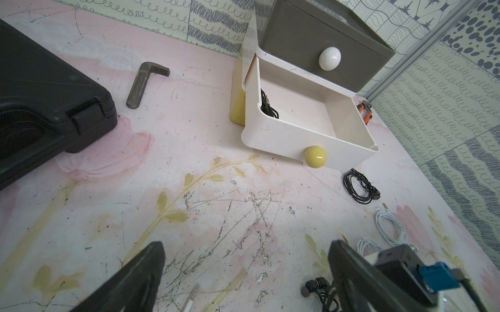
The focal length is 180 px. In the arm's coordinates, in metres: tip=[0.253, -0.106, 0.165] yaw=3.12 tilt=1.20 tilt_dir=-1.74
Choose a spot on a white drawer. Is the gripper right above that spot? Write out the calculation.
White drawer: at (320, 119)
Going straight down, the gripper lands at: (201, 283)
Error right in the picture ≈ 0.179 m
Error up in the picture ≈ 0.247 m
Picture right, in the arm's axes = (cos(yaw), sin(yaw)) = (cos(3.12), sin(3.12)) = (-1.000, 0.022)
Picture up, in the arm's axes = (-sin(yaw), cos(yaw)) = (-0.022, -1.000)
Move = error right × picture right + error up × picture up = 0.179 × (-1.000, 0.022) + 0.247 × (-0.022, -1.000) = (-0.184, -0.243) m
Target = tip + move = (0.253, -0.106) + (-0.184, -0.243) = (0.069, -0.349) m
Length of the move = √((-0.184)² + (-0.243)²) = 0.305 m
Lined up (within 0.02 m)? 0.305 ≥ 0.02, so no
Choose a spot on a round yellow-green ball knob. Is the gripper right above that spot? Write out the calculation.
Round yellow-green ball knob: at (315, 153)
Going straight down, the gripper lands at: (201, 283)
Error right in the picture ≈ 0.111 m
Error up in the picture ≈ 0.126 m
Picture right, in the arm's axes = (cos(yaw), sin(yaw)) = (cos(3.12), sin(3.12)) = (-1.000, 0.022)
Picture up, in the arm's axes = (-sin(yaw), cos(yaw)) = (-0.022, -1.000)
Move = error right × picture right + error up × picture up = 0.111 × (-1.000, 0.022) + 0.126 × (-0.022, -1.000) = (-0.114, -0.124) m
Target = tip + move = (0.253, -0.106) + (-0.114, -0.124) = (0.139, -0.230) m
Length of the move = √((-0.114)² + (-0.124)²) = 0.168 m
Lined up (within 0.02 m)? 0.168 ≥ 0.02, so no
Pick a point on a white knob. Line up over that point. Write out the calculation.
White knob: at (330, 54)
Going straight down, the gripper lands at: (201, 283)
Error right in the picture ≈ 0.110 m
Error up in the picture ≈ 0.231 m
Picture right, in the arm's axes = (cos(yaw), sin(yaw)) = (cos(3.12), sin(3.12)) = (-1.000, 0.022)
Picture up, in the arm's axes = (-sin(yaw), cos(yaw)) = (-0.022, -1.000)
Move = error right × picture right + error up × picture up = 0.110 × (-1.000, 0.022) + 0.231 × (-0.022, -1.000) = (-0.115, -0.229) m
Target = tip + move = (0.253, -0.106) + (-0.115, -0.229) = (0.138, -0.335) m
Length of the move = √((-0.115)² + (-0.229)²) = 0.256 m
Already lined up (within 0.02 m)? 0.256 ≥ 0.02, so no
